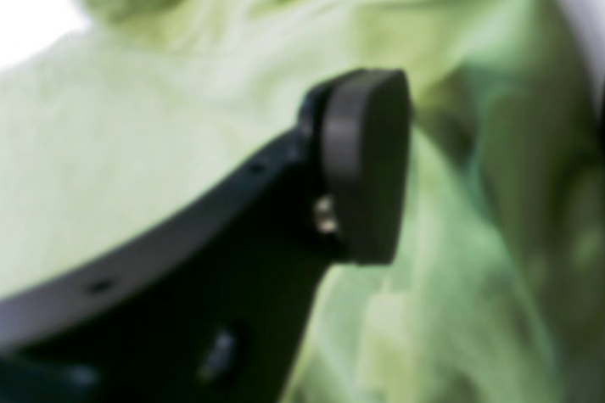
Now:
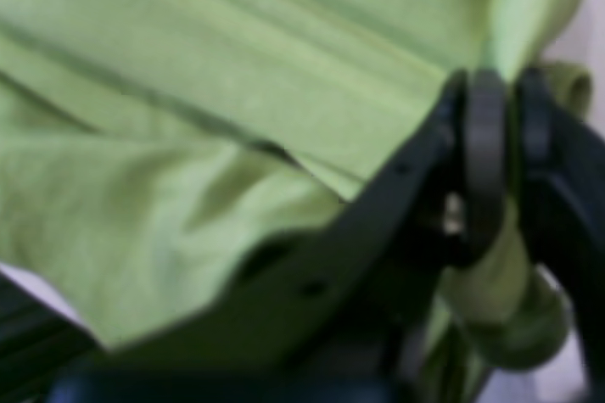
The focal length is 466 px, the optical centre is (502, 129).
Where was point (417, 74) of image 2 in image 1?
out of view
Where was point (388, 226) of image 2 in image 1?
on the gripper
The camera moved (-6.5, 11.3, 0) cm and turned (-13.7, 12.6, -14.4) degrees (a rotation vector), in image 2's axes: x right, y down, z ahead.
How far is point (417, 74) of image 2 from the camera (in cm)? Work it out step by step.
Match in image 1: out of view, so can't triangulate
Depth ≈ 13.9 cm
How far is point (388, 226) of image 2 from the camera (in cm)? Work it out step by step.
Match in image 1: it moves with the camera, so can't triangulate
Depth ≈ 7.0 cm
